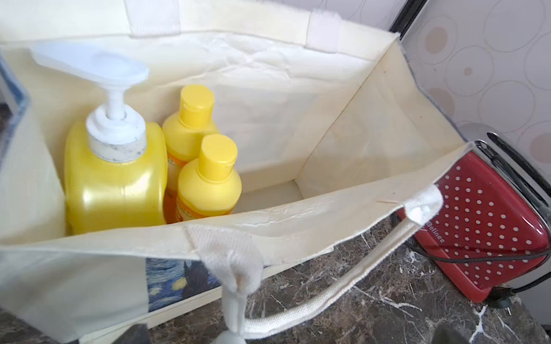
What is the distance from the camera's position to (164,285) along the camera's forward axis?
23.8 centimetres

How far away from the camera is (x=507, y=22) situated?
0.567m

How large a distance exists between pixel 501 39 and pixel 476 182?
1.116 ft

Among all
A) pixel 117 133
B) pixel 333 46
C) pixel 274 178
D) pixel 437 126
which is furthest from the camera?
pixel 274 178

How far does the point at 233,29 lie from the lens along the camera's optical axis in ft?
0.859

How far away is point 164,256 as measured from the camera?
0.427ft

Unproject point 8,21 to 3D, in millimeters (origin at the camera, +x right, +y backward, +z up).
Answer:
(-145, -166, 77)

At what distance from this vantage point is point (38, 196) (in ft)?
0.485

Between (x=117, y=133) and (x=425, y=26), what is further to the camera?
(x=425, y=26)

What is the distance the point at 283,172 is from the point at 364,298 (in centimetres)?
23.9

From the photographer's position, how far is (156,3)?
0.214 metres

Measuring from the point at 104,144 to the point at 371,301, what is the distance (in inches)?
17.19

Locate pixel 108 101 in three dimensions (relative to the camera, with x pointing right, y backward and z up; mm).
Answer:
(-100, -180, 40)

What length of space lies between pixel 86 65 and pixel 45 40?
0.159 ft

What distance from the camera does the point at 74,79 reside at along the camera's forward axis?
211 mm

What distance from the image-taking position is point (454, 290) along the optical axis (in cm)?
52.4

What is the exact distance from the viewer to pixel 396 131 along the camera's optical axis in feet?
1.064

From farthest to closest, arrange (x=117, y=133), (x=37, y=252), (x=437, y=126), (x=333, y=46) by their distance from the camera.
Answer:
(x=333, y=46) → (x=437, y=126) → (x=117, y=133) → (x=37, y=252)

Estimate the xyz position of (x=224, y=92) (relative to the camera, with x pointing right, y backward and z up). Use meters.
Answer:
(-0.055, -0.317, 0.081)

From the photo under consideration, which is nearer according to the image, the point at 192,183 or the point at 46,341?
the point at 192,183

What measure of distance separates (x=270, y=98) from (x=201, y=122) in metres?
0.116

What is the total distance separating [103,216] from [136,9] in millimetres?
138

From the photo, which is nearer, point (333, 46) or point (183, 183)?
point (183, 183)
